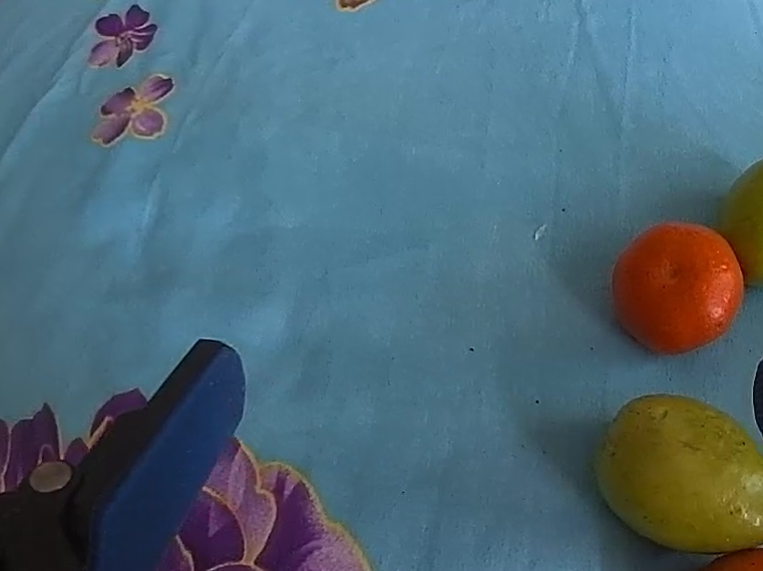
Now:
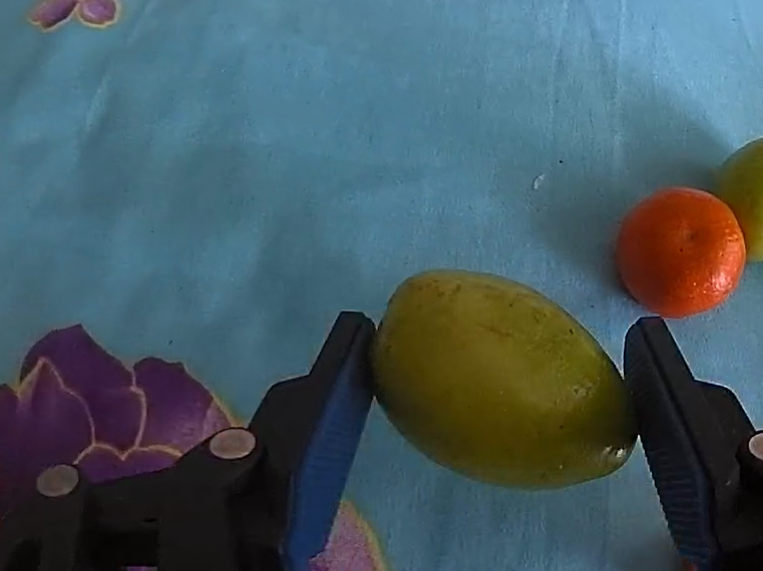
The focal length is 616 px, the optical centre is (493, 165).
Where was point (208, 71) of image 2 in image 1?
[240, 166]
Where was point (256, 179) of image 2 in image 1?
[280, 257]
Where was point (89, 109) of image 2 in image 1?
[144, 210]
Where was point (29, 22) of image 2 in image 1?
[92, 140]
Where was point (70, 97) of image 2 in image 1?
[128, 201]
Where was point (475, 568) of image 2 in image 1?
out of view
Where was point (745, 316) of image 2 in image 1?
[760, 343]
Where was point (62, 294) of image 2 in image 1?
[124, 364]
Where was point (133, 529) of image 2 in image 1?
on the gripper
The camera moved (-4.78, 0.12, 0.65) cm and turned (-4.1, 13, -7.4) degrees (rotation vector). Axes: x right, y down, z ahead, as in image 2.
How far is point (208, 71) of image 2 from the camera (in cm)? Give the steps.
Match in image 1: (240, 166)
Lens distortion: too large to triangulate
Depth by eye ≈ 18.8 cm
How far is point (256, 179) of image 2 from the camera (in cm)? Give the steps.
Match in image 1: (280, 257)
Lens distortion: too large to triangulate
Depth by eye ≈ 17.2 cm
